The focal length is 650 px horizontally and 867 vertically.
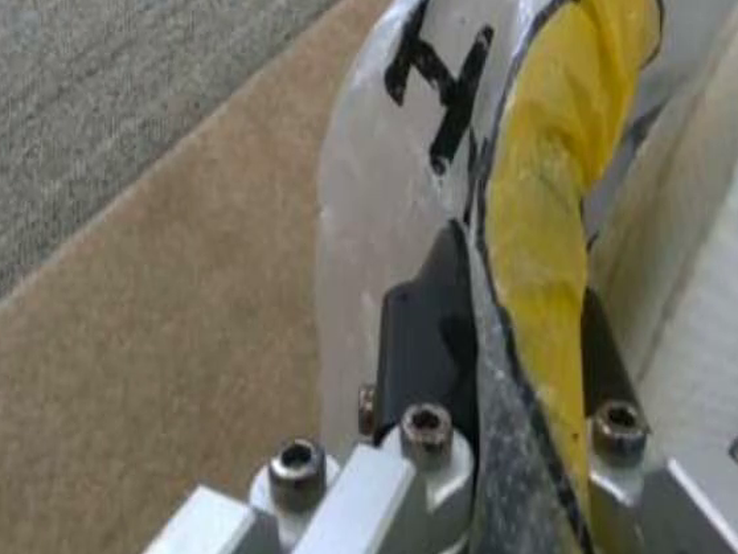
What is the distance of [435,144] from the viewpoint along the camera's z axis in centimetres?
15.9

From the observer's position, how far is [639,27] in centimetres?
11.8

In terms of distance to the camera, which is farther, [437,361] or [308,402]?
[308,402]

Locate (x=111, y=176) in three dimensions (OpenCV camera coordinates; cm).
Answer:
(-19.5, -5.8, 51.3)

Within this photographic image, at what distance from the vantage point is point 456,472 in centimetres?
9.7

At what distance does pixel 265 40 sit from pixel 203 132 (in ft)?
0.359

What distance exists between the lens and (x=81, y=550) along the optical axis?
0.384 m

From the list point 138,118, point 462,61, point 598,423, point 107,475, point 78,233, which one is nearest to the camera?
point 598,423

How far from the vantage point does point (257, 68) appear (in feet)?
1.956

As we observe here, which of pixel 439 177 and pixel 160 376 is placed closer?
pixel 439 177

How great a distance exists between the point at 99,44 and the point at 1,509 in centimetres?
31.6

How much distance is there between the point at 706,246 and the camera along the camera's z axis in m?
0.137

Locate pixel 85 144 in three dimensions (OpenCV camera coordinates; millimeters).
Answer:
(-219, -78, 524)

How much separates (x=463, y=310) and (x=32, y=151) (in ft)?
1.592

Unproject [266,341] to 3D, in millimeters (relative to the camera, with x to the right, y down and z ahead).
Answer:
(-70, 34, 465)

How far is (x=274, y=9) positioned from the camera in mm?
637

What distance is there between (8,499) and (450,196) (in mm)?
346

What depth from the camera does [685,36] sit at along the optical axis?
0.141 meters

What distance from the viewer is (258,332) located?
0.467 meters

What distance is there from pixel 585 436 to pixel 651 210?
0.061 meters

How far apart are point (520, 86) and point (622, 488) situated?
0.052 metres

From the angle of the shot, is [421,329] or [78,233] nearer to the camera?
[421,329]

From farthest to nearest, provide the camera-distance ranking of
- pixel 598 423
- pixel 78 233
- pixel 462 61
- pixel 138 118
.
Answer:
pixel 138 118, pixel 78 233, pixel 462 61, pixel 598 423
